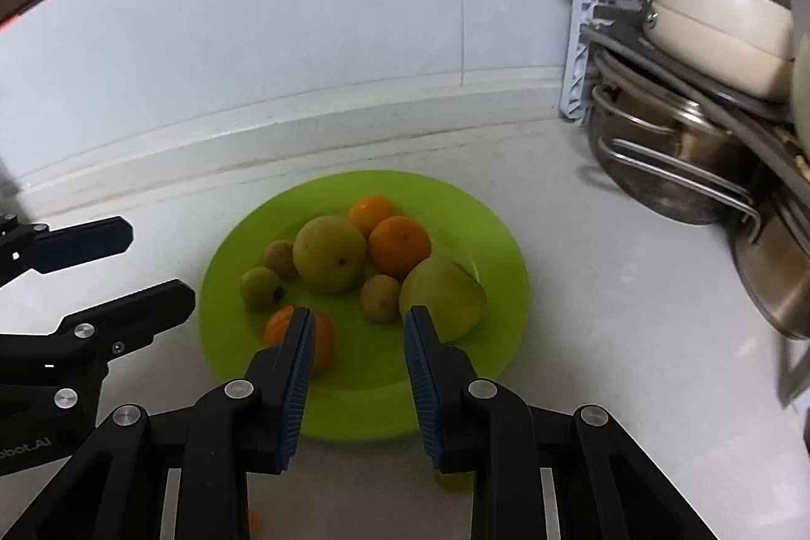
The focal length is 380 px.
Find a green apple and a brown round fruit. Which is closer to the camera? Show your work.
Green apple: pixel (438, 284), depth ≈ 19.9 cm
Brown round fruit: pixel (379, 292), depth ≈ 22.4 cm
Depths: 19.9 < 22.4
Closer: green apple
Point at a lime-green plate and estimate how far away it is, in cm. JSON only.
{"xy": [362, 396], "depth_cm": 19.3}
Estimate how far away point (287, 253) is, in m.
0.259
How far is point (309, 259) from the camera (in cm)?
23.5
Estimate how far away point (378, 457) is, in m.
0.175
